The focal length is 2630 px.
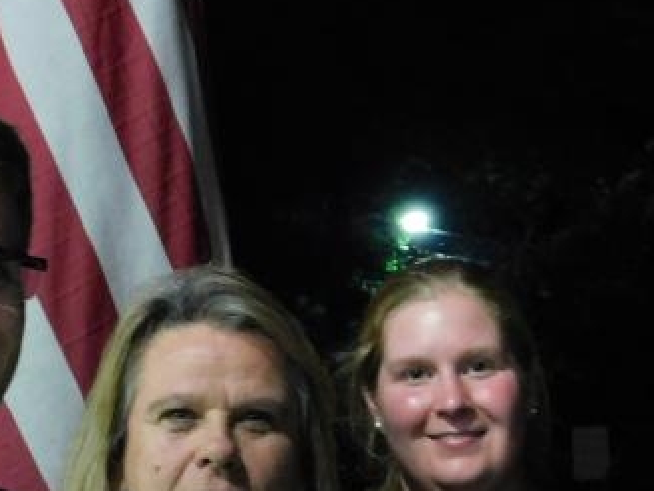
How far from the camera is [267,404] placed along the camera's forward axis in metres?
3.59

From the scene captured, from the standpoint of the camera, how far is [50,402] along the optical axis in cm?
377

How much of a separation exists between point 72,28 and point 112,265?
0.35m

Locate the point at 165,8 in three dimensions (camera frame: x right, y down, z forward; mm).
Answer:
(-237, -348, 3886)

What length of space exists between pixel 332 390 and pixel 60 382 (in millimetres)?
408

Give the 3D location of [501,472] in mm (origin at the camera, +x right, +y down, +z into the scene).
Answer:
(278, 361, 4200)

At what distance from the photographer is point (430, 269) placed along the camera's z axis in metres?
4.39

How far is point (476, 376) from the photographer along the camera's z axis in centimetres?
424

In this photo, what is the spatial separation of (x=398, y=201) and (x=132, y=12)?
37.0 metres

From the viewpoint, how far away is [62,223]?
150 inches

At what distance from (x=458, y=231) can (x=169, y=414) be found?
1675 inches

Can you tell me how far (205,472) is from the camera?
3541 mm

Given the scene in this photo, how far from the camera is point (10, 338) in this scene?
100 inches

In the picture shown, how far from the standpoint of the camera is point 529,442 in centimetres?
439

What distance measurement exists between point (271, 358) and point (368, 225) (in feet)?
116

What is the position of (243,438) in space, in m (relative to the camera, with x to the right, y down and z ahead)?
(-0.11, 0.26, 3.56)

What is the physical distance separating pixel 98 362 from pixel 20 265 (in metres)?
1.24

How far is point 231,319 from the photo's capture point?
3.61 meters
